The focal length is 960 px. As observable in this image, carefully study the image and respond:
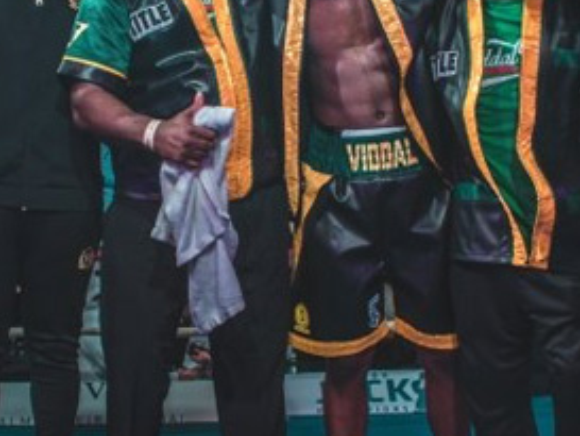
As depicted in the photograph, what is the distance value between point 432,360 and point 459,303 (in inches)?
7.8

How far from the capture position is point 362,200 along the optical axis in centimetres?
234

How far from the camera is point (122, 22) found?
2.31 meters

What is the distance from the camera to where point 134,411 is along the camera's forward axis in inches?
92.9

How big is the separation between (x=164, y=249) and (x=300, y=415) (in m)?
1.83

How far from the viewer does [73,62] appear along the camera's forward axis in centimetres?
227

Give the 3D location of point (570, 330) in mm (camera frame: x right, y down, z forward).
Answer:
(626, 250, 2197)

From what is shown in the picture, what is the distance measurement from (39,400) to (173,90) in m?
0.86

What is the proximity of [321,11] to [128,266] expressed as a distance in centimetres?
79

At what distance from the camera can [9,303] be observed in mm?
2428

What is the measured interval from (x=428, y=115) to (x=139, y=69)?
0.72 meters

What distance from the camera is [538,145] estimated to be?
2217mm

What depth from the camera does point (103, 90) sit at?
2.26 meters

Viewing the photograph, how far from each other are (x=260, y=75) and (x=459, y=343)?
0.81 m

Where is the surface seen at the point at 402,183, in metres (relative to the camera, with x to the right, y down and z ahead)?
(0.27, -0.08, 2.34)

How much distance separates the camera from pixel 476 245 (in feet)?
7.41

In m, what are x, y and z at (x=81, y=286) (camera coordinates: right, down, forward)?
(-0.54, 0.17, 2.48)

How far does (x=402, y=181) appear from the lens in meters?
2.34
